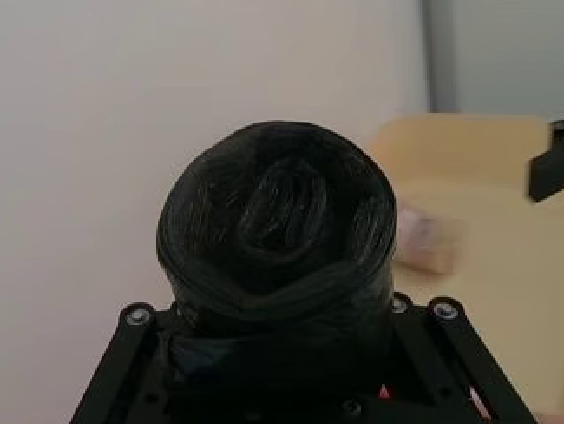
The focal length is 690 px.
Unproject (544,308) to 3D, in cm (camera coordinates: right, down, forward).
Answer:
(19.9, 7.3, 52.9)

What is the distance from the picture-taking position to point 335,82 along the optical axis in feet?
2.18

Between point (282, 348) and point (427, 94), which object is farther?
point (427, 94)

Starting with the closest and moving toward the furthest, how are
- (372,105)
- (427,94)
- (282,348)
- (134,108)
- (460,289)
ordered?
(282,348) < (134,108) < (460,289) < (372,105) < (427,94)

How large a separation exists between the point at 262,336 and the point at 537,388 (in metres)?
0.40

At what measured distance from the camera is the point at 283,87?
0.56 metres

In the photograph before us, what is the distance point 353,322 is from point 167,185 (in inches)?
12.73

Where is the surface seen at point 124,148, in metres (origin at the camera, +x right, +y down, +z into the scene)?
(-0.090, -0.036, 0.388)

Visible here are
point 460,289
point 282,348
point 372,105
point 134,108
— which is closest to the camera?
point 282,348

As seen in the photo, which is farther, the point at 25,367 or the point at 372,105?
the point at 372,105

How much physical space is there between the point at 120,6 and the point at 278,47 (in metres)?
0.20

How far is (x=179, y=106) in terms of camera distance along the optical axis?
1.420ft

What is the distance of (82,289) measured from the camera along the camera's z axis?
1.212 feet

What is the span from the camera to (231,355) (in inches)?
4.71

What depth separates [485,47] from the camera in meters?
0.93

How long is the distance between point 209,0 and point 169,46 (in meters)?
0.06

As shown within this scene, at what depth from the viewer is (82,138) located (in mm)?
356

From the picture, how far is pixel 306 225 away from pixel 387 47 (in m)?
0.72

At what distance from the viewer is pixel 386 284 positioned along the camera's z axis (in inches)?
5.05

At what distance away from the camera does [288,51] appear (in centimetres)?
56.6

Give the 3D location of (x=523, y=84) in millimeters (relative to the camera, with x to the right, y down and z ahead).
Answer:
(331, -176, 934)

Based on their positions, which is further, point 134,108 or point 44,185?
point 134,108
